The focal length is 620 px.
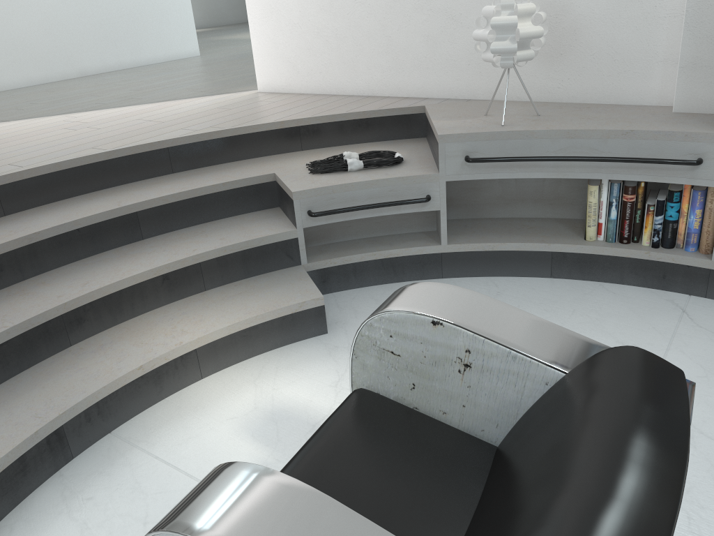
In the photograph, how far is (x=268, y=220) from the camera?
287 cm

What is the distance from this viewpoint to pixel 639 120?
8.61 ft

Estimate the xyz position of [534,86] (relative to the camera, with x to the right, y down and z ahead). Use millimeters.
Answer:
(903, -826, 3145)

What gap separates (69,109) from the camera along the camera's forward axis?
4.21 metres

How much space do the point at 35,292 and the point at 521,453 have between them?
6.46 feet

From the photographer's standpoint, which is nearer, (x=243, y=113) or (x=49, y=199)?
(x=49, y=199)

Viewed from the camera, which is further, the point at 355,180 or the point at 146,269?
the point at 355,180

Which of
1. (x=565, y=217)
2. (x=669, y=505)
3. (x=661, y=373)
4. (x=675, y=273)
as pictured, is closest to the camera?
(x=669, y=505)

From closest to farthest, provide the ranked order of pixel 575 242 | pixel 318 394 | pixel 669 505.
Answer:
pixel 669 505
pixel 318 394
pixel 575 242

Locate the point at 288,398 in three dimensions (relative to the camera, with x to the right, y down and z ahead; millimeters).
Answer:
(-242, 527, 2180)

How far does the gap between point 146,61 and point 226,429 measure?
564 cm

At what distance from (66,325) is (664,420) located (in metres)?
2.04

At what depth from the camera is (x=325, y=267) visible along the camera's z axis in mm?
2847

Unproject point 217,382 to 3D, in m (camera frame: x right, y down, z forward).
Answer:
(-0.52, 0.50, 2.30)

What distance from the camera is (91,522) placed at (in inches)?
68.2

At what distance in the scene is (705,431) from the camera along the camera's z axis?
186 centimetres

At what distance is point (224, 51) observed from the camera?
7517 millimetres

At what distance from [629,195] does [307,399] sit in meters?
1.61

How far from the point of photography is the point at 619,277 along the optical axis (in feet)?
9.00

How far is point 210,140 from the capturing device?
10.3 ft

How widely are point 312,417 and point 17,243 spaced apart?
136 centimetres

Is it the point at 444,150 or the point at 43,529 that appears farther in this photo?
the point at 444,150

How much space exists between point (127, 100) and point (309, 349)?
2808 millimetres
